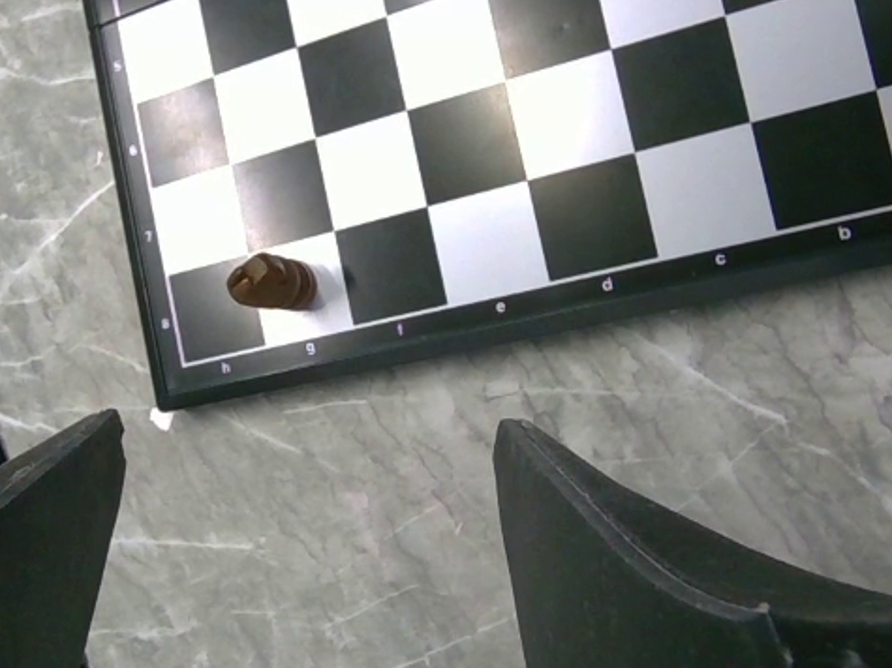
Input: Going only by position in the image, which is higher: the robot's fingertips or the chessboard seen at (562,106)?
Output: the chessboard seen at (562,106)
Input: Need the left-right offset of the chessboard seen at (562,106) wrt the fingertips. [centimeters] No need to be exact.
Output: 7 centimeters to the right
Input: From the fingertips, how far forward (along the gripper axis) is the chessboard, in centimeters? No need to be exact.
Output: 13 centimeters
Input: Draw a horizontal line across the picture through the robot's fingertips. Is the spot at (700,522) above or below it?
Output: below
